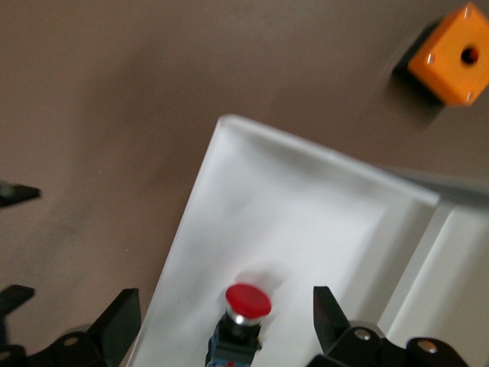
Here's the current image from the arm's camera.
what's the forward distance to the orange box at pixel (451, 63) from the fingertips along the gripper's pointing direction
17.9 cm
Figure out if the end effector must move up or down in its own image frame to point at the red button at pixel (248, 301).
down
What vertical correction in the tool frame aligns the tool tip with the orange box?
up: 17.4 cm
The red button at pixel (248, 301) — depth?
28.6 cm
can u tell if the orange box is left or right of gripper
right
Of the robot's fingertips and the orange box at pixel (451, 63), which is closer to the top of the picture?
the orange box at pixel (451, 63)
